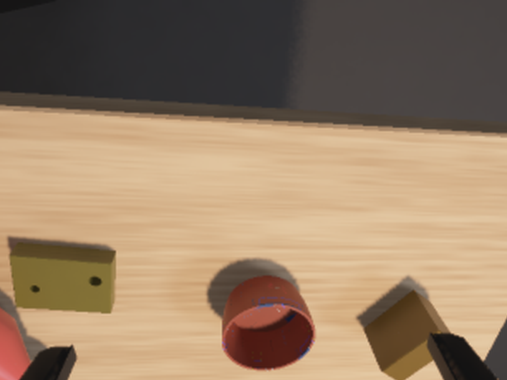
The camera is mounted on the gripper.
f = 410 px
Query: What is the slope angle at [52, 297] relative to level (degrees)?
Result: 0
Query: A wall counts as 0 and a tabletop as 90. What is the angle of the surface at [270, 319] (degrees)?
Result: 90
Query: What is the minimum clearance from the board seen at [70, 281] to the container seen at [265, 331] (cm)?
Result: 8.0
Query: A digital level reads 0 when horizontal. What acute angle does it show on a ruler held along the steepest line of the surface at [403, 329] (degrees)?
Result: 90
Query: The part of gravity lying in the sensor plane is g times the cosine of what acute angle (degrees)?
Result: 61
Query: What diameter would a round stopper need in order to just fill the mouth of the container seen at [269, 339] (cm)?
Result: 6.3
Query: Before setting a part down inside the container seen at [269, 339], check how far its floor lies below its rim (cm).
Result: 3.2
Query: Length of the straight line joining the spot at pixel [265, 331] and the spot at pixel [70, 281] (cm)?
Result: 15.4
